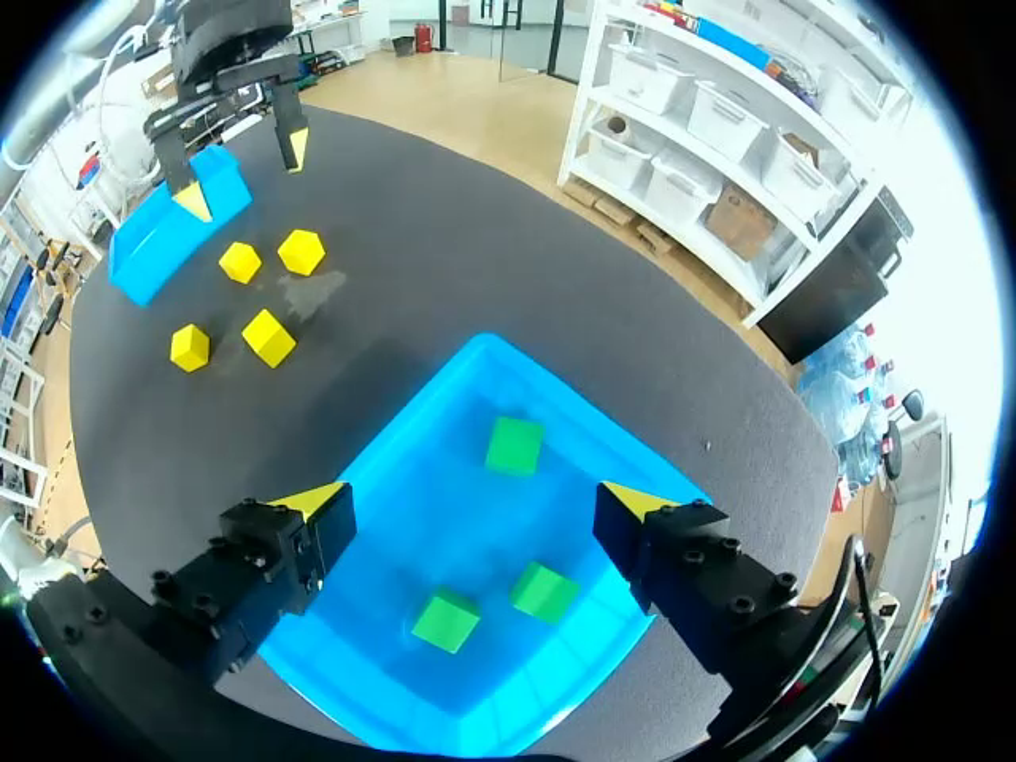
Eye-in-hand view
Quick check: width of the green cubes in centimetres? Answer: 3.1 cm.
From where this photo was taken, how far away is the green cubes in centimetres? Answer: 19.6 cm.
